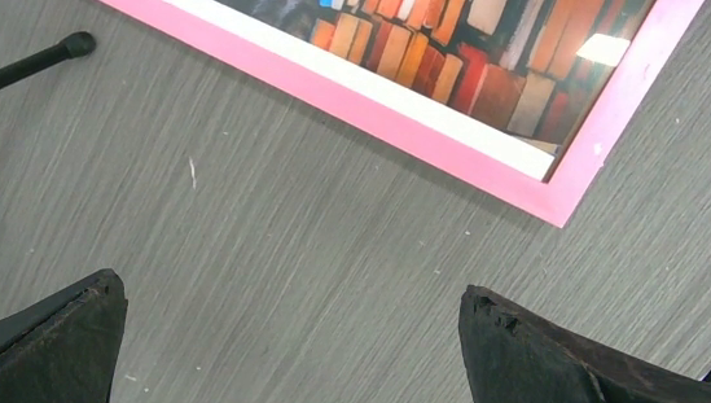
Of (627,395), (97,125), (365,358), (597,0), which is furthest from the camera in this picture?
(97,125)

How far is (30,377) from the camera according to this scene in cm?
9.0

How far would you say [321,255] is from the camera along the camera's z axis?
0.420 meters

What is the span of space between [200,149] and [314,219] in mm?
108

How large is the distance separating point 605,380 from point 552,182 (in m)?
0.307

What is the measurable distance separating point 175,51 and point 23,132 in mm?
163

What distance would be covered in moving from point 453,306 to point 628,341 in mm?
114

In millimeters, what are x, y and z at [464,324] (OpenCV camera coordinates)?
(28, 32, 149)

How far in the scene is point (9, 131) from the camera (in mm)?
470

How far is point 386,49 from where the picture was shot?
395 mm

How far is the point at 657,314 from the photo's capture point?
37.7 cm

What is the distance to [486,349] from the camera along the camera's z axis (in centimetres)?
12.9

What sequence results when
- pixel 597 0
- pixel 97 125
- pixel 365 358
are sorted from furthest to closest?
pixel 97 125
pixel 365 358
pixel 597 0

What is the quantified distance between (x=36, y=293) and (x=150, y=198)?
148 millimetres

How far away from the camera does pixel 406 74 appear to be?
1.291 feet

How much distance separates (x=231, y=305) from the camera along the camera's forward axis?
0.437 meters

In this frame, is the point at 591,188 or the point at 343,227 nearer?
the point at 591,188

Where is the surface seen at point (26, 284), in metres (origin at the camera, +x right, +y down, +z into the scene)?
(-0.298, 0.075, 0.476)

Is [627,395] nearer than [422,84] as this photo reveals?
Yes

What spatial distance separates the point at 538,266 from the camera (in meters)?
0.390

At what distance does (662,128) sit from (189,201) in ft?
1.100

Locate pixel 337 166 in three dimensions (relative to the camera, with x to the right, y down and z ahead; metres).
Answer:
(-0.015, -0.025, 0.414)

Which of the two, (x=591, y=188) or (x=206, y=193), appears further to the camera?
(x=206, y=193)
